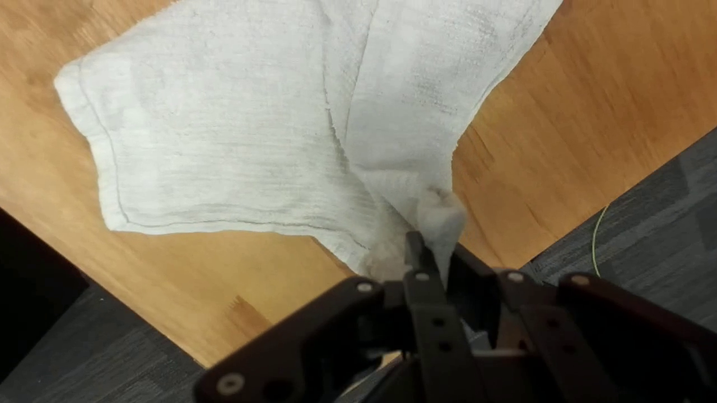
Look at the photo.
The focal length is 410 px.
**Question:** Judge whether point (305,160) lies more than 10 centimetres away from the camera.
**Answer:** yes

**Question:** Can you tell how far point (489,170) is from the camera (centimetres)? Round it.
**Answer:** 34

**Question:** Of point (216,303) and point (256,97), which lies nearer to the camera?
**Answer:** point (256,97)

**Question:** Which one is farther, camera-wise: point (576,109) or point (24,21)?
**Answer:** point (576,109)

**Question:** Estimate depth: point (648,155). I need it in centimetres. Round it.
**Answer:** 35

